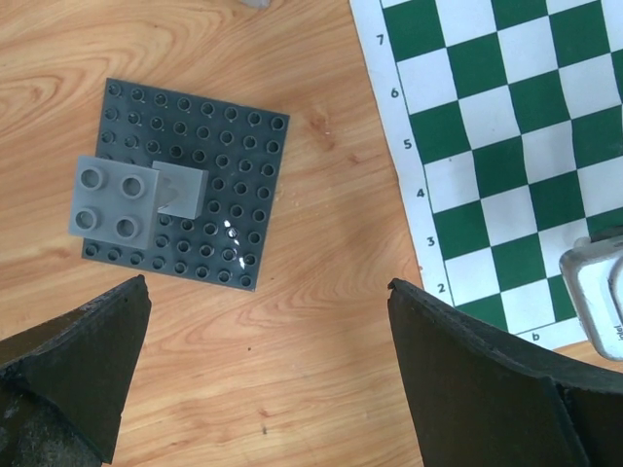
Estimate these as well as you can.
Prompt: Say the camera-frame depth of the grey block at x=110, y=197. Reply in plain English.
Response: 6.4 inches, roughly.

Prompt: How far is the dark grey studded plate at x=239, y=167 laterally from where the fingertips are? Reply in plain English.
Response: 0.8 inches left.

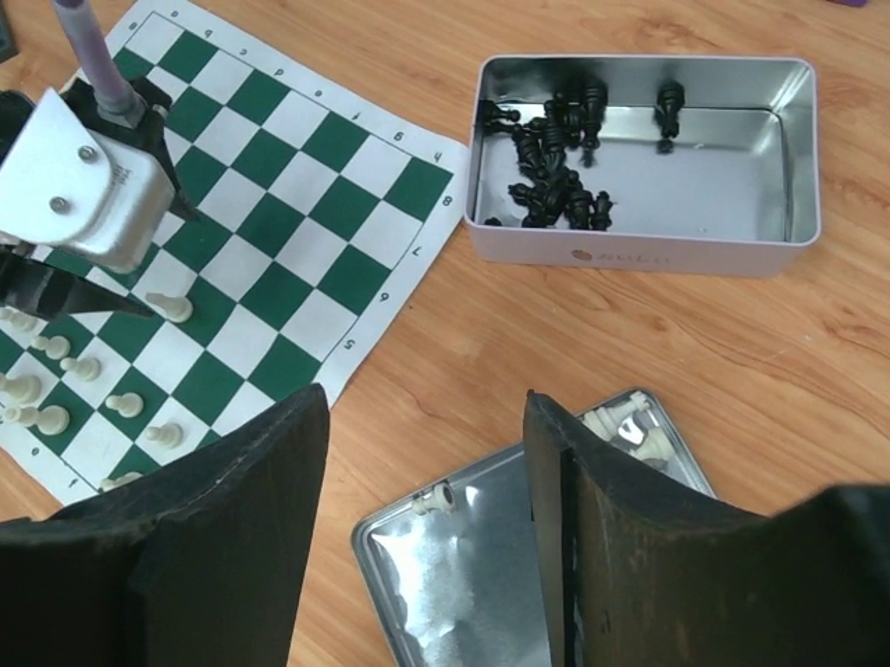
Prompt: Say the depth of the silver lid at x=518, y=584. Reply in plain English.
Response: 12.9 inches, roughly.

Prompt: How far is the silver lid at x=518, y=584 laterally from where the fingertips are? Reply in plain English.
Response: 1.8 inches right.

